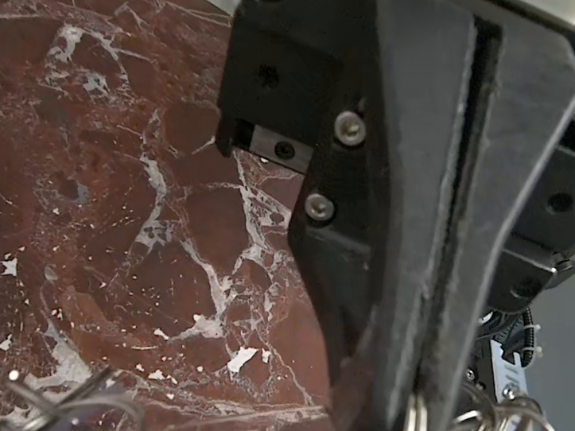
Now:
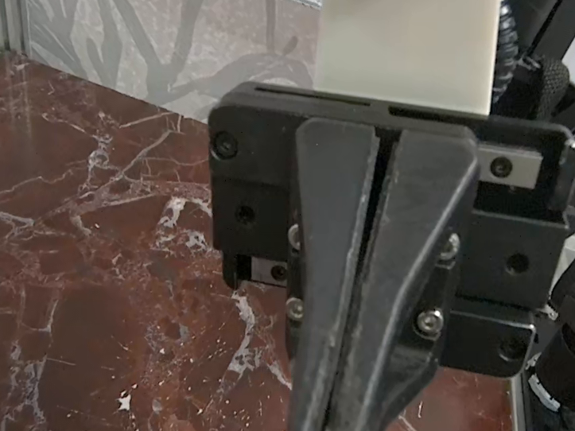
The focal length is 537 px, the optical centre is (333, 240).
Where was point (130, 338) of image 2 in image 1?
[15, 190]
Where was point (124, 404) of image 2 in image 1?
[9, 268]
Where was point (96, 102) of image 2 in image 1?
out of view
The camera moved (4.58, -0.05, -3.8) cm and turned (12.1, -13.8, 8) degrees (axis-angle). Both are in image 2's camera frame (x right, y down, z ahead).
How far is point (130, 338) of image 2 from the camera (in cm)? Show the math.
In image 1: (15, 190)
Lens distortion: small, but non-square pixels can throw off triangulation
Depth ≈ 44.3 cm
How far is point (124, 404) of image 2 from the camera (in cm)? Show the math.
In image 1: (9, 268)
Lens distortion: small, but non-square pixels can throw off triangulation
Depth ≈ 39.9 cm
